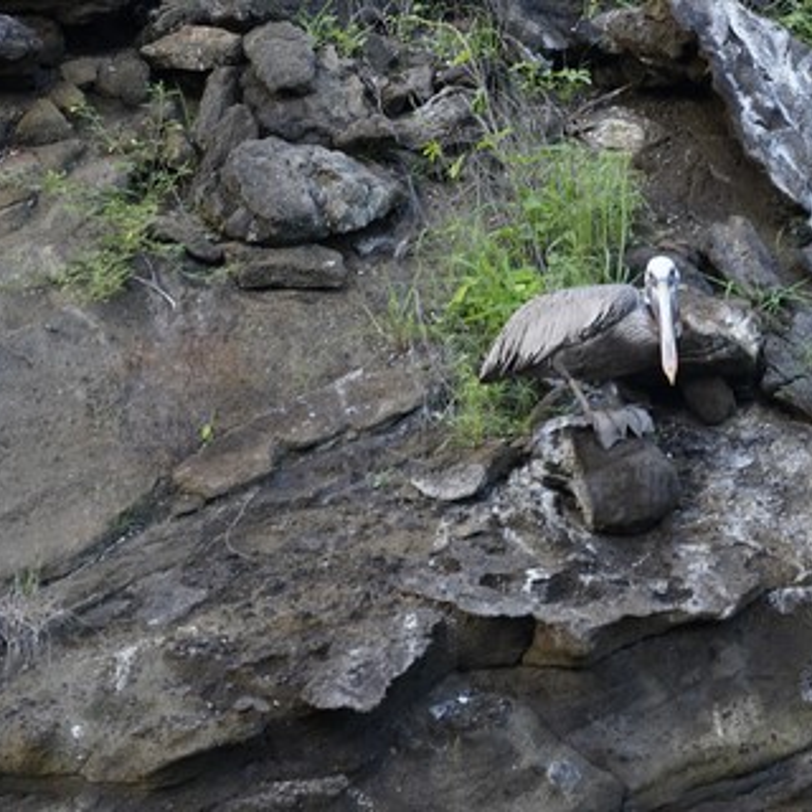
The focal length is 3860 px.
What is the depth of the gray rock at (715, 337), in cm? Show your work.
Edge pixels: (689, 285), (690, 376)
Real size ~ 28.9 cm
Size in the image = sqrt((690 - 689)**2 + (376 - 285)**2) = 91 px
Depth = focal length * real size / size in the image = 3860 * 28.9 / 91 = 1225.9 cm
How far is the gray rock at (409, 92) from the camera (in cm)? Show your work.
Edge pixels: (375, 97), (435, 73)
Real size ~ 25.6 cm
Size in the image = sqrt((435 - 375)**2 + (97 - 73)**2) = 65 px
Depth = focal length * real size / size in the image = 3860 * 25.6 / 65 = 1520.2 cm
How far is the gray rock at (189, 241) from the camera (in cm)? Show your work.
Edge pixels: (154, 217), (224, 256)
Real size ~ 28.6 cm
Size in the image = sqrt((224 - 154)**2 + (256 - 217)**2) = 80 px
Depth = focal length * real size / size in the image = 3860 * 28.6 / 80 = 1380.0 cm
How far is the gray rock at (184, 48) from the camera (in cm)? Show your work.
Edge pixels: (139, 48), (241, 48)
Real size ~ 40.1 cm
Size in the image = 241 - 139 = 102 px
Depth = focal length * real size / size in the image = 3860 * 40.1 / 102 = 1517.5 cm
